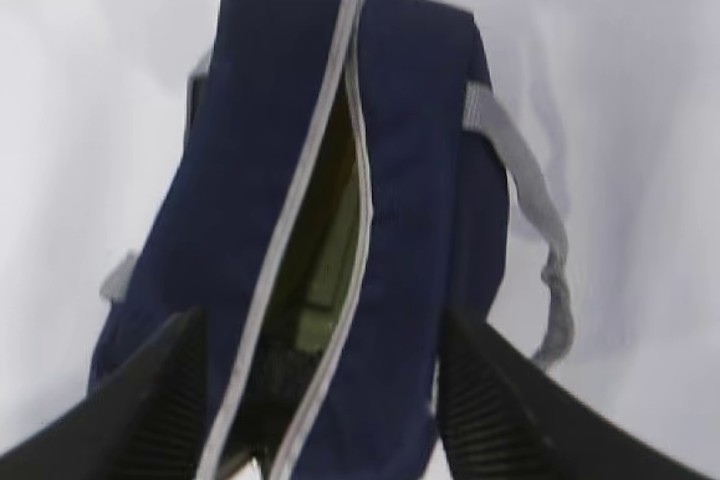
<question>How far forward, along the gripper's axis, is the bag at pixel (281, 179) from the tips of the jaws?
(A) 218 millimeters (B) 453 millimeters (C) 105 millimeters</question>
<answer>(C) 105 millimeters</answer>
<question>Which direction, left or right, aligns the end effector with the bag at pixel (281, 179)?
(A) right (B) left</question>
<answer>(B) left</answer>
